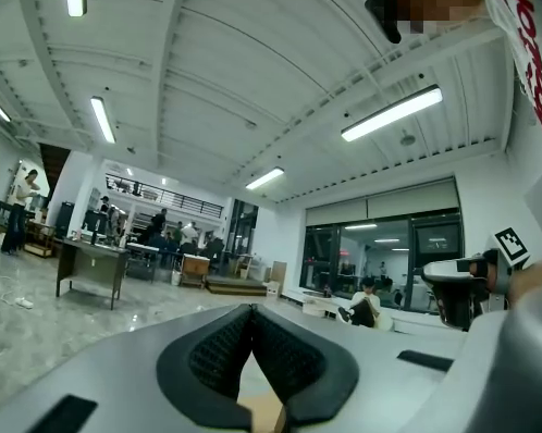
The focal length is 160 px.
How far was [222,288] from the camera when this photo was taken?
11.916 feet

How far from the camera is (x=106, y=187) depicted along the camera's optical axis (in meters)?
3.39

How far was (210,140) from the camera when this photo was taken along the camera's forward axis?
2703 mm

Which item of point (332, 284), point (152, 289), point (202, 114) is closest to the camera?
point (202, 114)

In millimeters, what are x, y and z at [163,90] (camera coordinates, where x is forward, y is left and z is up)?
(1614, 1382, 1739)

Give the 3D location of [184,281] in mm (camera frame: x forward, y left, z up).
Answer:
(3377, 2020, -1549)

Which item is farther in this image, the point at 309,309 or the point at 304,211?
the point at 304,211

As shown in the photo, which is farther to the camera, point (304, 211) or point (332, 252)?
point (304, 211)

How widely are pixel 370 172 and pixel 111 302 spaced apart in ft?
15.36

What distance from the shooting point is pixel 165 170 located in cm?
350.6

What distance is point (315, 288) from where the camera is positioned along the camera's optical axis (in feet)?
12.96

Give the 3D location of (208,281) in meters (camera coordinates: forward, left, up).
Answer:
(3.642, 1.504, -1.596)

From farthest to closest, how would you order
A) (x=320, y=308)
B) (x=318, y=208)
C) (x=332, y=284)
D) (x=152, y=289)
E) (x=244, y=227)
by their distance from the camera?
1. (x=244, y=227)
2. (x=318, y=208)
3. (x=332, y=284)
4. (x=320, y=308)
5. (x=152, y=289)

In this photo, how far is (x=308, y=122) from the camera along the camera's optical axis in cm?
204.5

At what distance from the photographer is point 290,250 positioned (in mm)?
4513

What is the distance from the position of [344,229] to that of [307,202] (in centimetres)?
120.4

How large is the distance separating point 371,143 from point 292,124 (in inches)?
50.02

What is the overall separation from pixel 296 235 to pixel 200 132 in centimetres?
337.7

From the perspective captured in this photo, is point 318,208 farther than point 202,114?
Yes

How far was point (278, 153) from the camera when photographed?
273.0 cm

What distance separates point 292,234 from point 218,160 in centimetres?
274.6

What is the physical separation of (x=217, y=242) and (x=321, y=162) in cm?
372.1

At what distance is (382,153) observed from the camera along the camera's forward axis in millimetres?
2468
